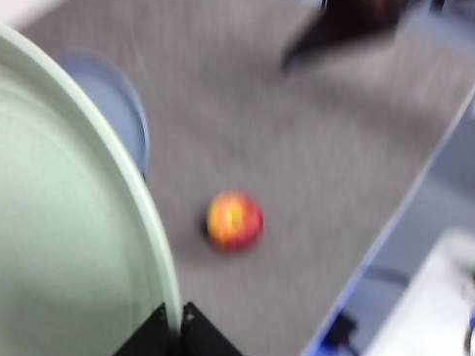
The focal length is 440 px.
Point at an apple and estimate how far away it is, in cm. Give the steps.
Location: (235, 215)
Endpoints: (207, 220), (262, 220)
Span in the image = 262 - 207 = 55 px
True span ≈ 7.4 cm
Depth = focal length * true span / span in the image = 440 * 7.4 / 55 = 59.2 cm
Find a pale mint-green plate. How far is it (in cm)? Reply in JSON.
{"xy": [14, 249], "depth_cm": 16.1}
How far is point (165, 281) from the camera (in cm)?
12.0
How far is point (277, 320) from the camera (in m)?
0.536
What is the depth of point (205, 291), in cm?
56.4
